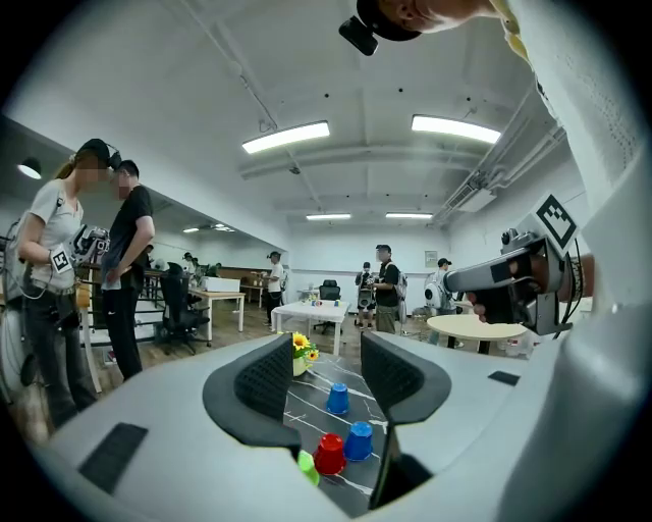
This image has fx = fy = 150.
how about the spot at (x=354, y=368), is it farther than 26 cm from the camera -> Yes
